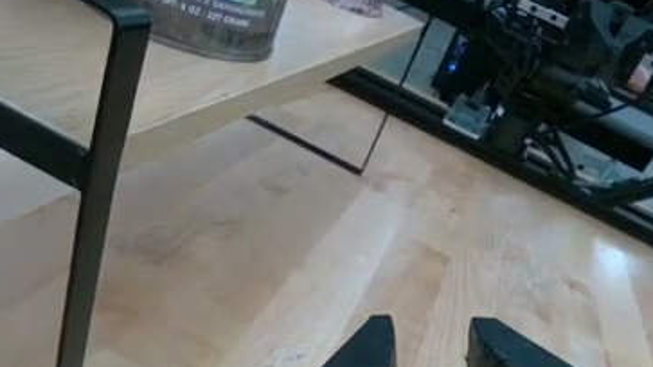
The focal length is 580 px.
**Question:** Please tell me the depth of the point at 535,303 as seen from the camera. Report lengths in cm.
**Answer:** Its depth is about 46.0 centimetres.

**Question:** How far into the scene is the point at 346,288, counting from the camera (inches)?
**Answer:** Approximately 15.2 inches.

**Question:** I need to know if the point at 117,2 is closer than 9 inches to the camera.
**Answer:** Yep

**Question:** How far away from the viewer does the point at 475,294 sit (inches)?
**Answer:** The camera is 17.2 inches from the point at 475,294.

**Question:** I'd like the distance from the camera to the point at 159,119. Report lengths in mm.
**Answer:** Estimated at 163 millimetres.

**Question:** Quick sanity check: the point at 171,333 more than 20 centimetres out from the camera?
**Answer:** Yep

